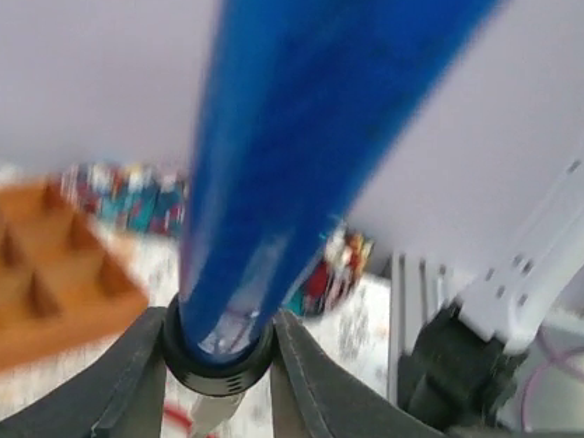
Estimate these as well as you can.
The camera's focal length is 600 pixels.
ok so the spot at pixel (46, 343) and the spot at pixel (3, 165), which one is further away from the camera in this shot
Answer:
The spot at pixel (3, 165).
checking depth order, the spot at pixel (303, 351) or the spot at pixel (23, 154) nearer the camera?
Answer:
The spot at pixel (303, 351).
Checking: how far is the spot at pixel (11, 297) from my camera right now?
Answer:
0.605 m.
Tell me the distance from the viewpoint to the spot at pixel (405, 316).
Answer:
0.776 m.
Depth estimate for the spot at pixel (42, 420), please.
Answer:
0.075 m.
